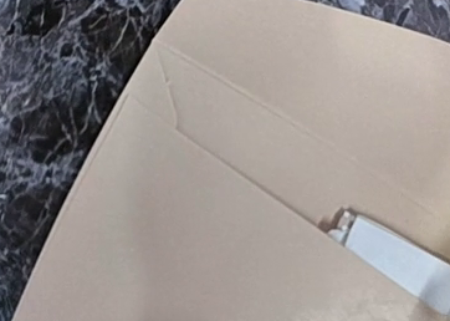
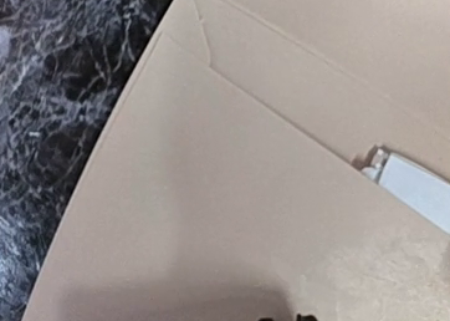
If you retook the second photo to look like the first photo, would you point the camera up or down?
Up
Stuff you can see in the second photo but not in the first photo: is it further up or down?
Down
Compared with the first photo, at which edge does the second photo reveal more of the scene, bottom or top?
Bottom
